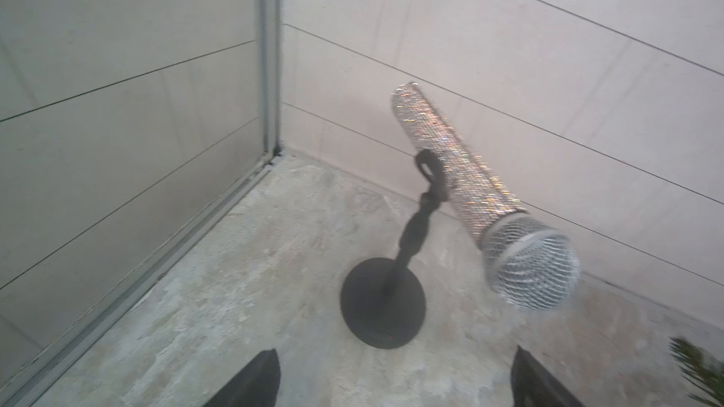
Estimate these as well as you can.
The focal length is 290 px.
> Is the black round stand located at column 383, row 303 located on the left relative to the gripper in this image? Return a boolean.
true
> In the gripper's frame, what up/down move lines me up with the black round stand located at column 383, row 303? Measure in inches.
down by 7.2in
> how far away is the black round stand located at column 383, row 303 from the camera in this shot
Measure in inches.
about 14.0in
